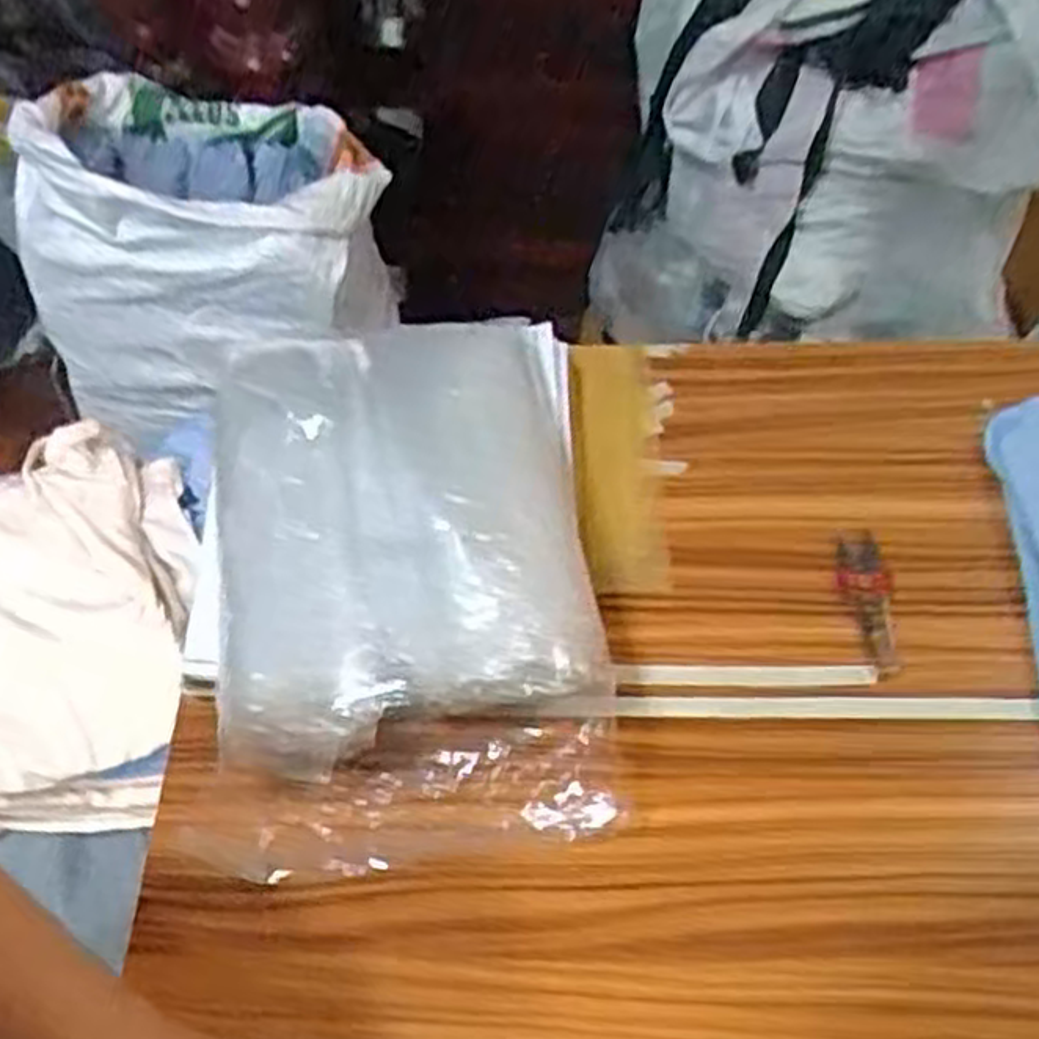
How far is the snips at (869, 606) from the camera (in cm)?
60.9
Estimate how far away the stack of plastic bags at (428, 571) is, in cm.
59.3
